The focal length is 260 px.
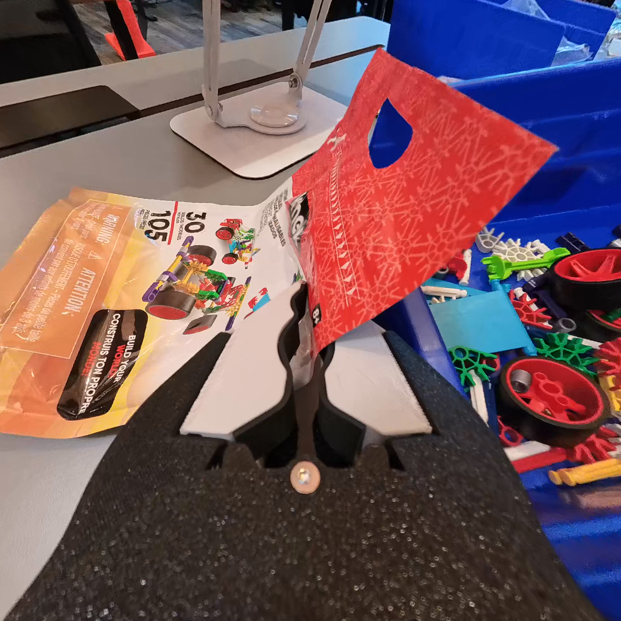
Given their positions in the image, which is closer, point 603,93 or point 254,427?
point 254,427

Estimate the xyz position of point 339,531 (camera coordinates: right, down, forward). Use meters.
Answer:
(0.005, 0.037, 0.044)

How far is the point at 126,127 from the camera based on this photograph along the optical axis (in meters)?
0.313

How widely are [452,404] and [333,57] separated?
66.3 centimetres

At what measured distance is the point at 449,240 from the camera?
0.067 m

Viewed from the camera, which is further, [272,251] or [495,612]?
[272,251]

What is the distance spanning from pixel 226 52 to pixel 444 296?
1.923 ft

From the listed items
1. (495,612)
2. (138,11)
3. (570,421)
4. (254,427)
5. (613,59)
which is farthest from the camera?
(138,11)

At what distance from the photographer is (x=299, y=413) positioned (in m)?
0.161

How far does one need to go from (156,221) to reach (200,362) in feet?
0.690

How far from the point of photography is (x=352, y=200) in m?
0.107

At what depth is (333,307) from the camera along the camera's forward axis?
9.7cm

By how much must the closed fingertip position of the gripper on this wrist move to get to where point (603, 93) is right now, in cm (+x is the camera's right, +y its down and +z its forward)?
(17.7, -11.6, 0.6)

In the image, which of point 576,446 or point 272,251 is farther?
point 272,251

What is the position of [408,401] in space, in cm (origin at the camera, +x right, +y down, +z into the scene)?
(2.7, 2.5, 7.1)

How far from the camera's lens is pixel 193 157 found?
0.964 ft

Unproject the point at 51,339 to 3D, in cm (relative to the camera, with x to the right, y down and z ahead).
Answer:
(-17.1, 1.9, 17.2)

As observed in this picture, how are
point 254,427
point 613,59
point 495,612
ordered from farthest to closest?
point 613,59
point 254,427
point 495,612

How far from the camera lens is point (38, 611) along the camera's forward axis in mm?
39

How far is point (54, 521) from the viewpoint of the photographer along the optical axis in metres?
0.127

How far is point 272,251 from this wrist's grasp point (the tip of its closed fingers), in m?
0.065

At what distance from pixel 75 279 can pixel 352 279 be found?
0.221 meters

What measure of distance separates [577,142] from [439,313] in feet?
0.510

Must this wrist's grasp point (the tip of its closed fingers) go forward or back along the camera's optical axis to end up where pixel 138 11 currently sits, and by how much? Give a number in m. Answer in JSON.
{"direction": "forward", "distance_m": 2.831}

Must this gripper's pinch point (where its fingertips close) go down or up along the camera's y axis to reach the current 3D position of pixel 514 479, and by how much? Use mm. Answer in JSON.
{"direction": "down", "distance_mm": 51}

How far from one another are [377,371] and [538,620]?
5.1cm

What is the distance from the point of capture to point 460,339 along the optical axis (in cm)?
15.8
